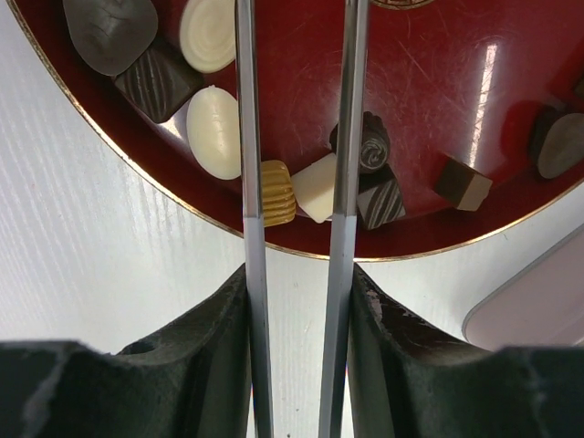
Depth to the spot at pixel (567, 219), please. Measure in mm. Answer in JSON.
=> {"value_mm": 238}
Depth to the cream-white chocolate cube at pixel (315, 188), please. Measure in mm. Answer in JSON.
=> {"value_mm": 183}
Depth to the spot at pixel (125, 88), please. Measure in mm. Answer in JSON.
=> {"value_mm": 158}
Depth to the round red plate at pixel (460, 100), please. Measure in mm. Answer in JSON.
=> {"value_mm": 194}
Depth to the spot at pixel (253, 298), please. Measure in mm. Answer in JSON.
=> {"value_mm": 115}
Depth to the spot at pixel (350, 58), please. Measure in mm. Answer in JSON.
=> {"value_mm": 107}
